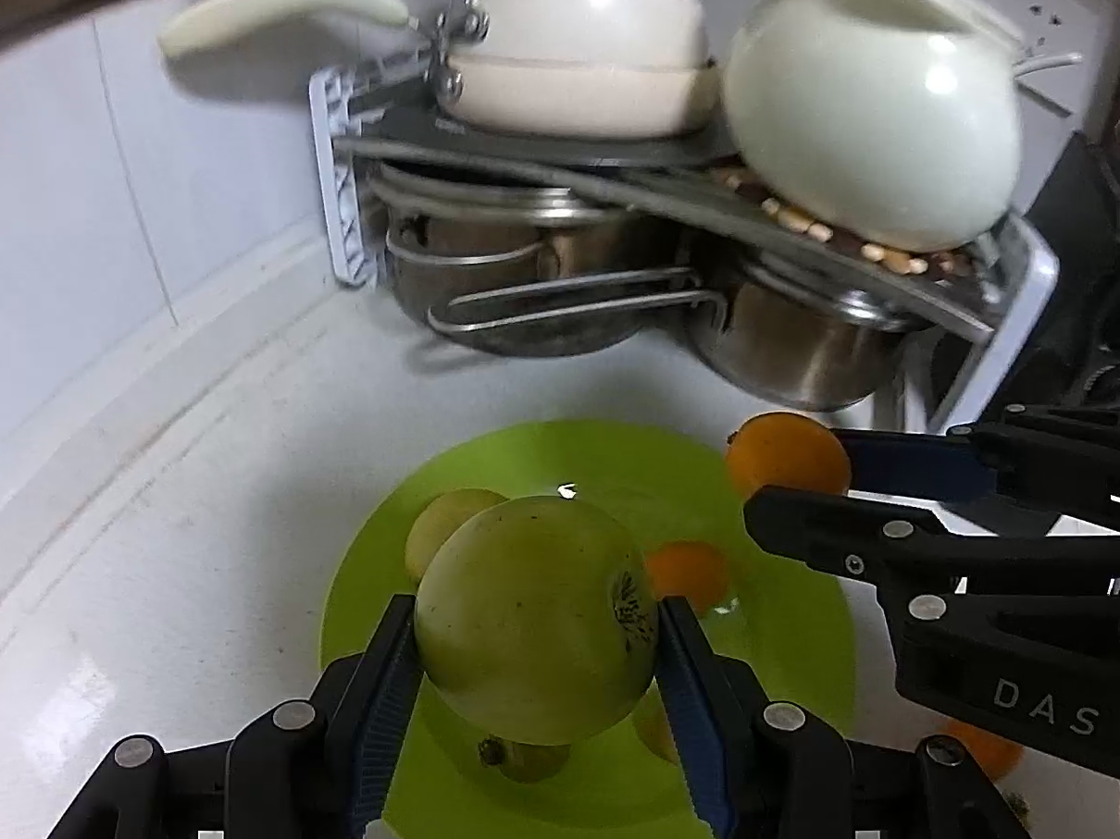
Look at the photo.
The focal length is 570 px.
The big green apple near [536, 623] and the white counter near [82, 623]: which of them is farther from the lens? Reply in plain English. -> The white counter, I'd say.
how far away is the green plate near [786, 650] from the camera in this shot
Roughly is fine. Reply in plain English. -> Depth: 22 cm.
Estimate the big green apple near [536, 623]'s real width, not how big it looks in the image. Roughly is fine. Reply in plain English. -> Probably around 5 cm.
